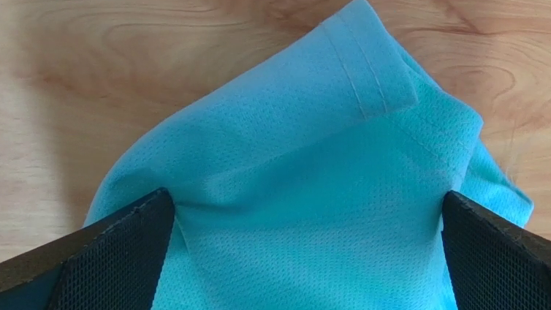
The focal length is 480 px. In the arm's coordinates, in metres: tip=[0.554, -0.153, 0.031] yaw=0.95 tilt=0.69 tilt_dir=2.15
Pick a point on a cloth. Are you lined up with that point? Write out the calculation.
Cloth: at (308, 163)
Going straight down, the gripper lands at: (304, 200)
Offset right in the image ≈ -0.001 m
Offset up in the image ≈ 0.014 m
Image right, in the arm's axes = (cos(yaw), sin(yaw)) = (cos(0.95), sin(0.95)) = (0.582, 0.813)
Image up, in the arm's axes = (-sin(yaw), cos(yaw)) = (-0.813, 0.582)
Move = offset right × image right + offset up × image up = -0.001 × (0.582, 0.813) + 0.014 × (-0.813, 0.582) = (-0.012, 0.007) m
Goal = tip + move = (0.554, -0.153) + (-0.012, 0.007) = (0.542, -0.146) m
Length of the move = √((-0.012)² + 0.007²) = 0.014 m
Lined up (within 0.02 m)? 0.014 < 0.02, so yes
